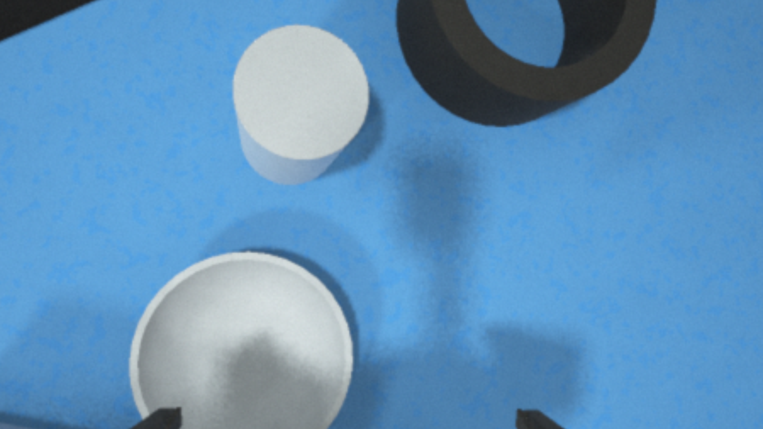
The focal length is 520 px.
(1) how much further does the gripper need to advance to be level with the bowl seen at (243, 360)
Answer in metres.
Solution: Only counting the approach direction, the bowl seen at (243, 360) is forward of the fingertip plane by 0.088 m.
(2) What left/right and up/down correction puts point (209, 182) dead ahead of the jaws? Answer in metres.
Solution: Lining the jaws up with point (209, 182) requires a translation of 0.064 m to the left and 0.047 m up.
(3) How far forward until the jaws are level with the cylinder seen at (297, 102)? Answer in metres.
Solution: Counting only the direction the gripper points, the cylinder seen at (297, 102) is ahead of the jaw tips by 0.053 m.
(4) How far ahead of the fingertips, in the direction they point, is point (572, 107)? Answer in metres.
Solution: Measured along the approach axis, the fingertips are short of point (572, 107) by 0.153 m.
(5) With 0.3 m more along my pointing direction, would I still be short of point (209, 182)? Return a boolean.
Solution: false
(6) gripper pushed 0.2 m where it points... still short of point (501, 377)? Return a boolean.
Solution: false
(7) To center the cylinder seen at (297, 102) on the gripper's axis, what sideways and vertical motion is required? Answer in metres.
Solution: The horizontal and vertical correction to target the cylinder seen at (297, 102) is 0.017 m to the left and 0.083 m up.
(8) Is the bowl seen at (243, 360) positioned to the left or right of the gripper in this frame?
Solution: The lateral correction needed for the bowl seen at (243, 360) is to the left.
